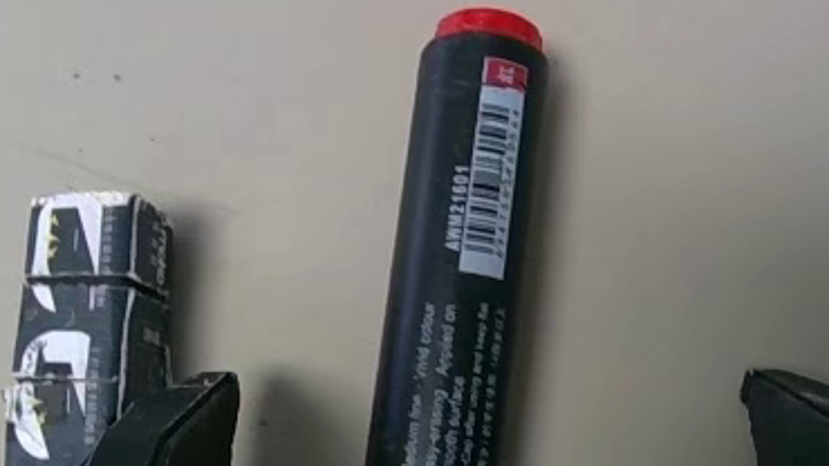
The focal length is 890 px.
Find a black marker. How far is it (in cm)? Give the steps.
Position in the image: (449, 379)
Edge pixels: (377, 379), (506, 394)
Size in the image = √((506 − 377)² + (394 − 379)²) = 130 px
True size ≈ 1.7 cm
Distance = focal length × true size / size in the image = 890 × 1.7 / 130 = 11.6 cm
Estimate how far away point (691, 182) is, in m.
0.126
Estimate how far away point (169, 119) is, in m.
0.138
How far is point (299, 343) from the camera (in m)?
0.128
